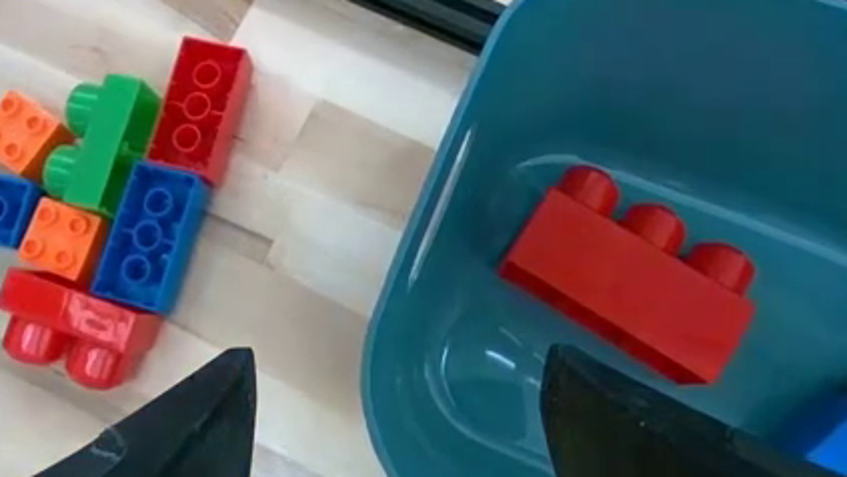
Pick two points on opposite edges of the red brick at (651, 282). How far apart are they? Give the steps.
True span ≈ 9.6 cm
Opposite edges: (534, 211), (741, 337)
Span in the image = √((741 − 534)² + (337 − 211)²) = 242 px
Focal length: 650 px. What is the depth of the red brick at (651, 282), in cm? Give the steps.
Distance from the camera = focal length × true span / span in the image = 650 × 9.6 / 242 = 25.8 cm
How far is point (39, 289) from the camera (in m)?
0.282
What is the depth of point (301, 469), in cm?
29.5
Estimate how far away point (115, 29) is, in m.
0.336
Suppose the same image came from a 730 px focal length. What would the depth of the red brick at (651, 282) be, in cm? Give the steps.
Distance from the camera = focal length × true span / span in the image = 730 × 9.6 / 242 = 29.0 cm
